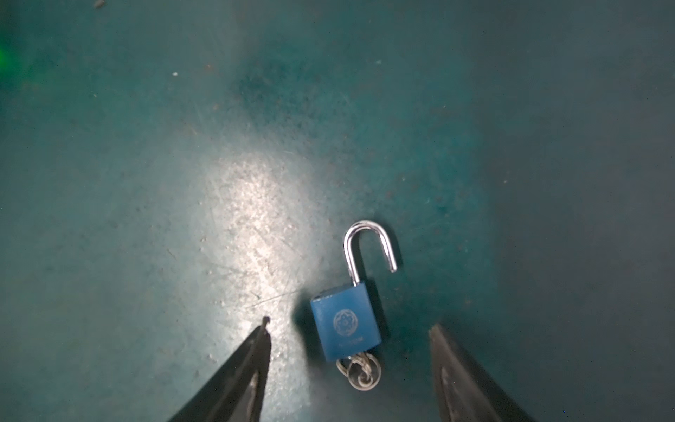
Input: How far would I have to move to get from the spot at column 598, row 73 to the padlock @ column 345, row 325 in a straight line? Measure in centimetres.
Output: That's roughly 15.0 cm.
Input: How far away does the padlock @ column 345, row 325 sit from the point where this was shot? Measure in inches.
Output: Approximately 3.9 in.
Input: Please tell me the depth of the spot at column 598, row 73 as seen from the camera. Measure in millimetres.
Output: I'd say 104 mm.
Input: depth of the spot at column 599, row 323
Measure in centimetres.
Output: The spot at column 599, row 323 sits about 9.9 cm away.
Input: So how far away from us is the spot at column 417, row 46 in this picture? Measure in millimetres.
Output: Roughly 112 mm.
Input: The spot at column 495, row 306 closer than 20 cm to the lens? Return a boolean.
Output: true
